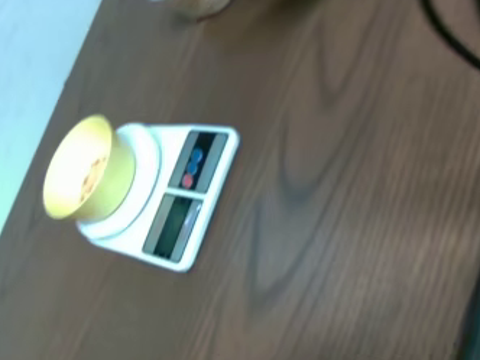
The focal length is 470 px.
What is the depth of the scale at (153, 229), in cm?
51.6
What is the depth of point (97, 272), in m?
0.56
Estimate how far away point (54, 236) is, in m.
0.66
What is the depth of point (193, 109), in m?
0.56
